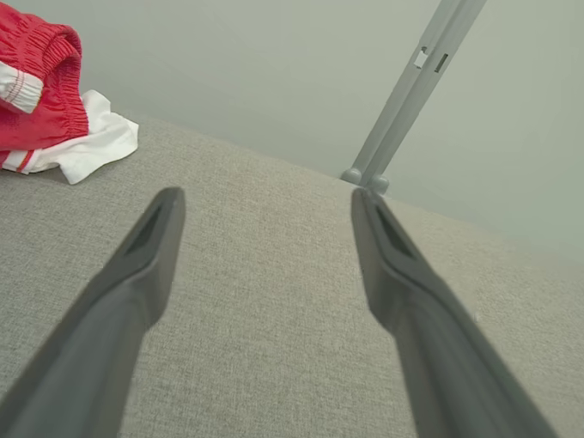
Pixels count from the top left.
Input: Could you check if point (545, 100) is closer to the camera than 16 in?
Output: no
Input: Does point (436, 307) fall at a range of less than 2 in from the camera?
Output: no
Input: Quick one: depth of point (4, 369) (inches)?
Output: 7.2
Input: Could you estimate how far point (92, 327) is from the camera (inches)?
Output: 2.7
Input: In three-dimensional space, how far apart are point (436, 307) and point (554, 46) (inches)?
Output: 31.5
